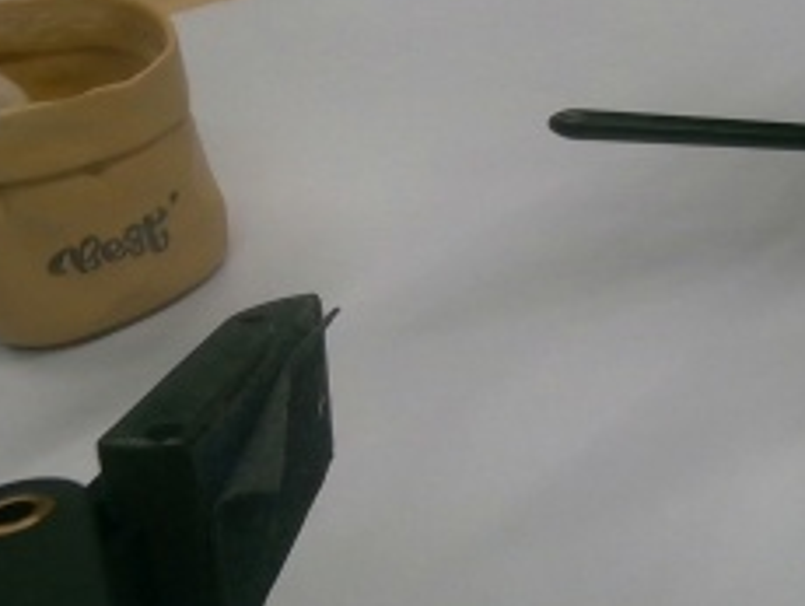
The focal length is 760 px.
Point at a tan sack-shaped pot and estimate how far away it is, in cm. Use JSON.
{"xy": [71, 208], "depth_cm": 19.9}
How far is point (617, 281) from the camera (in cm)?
26.7
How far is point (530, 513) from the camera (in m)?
0.201
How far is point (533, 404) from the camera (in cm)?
22.6
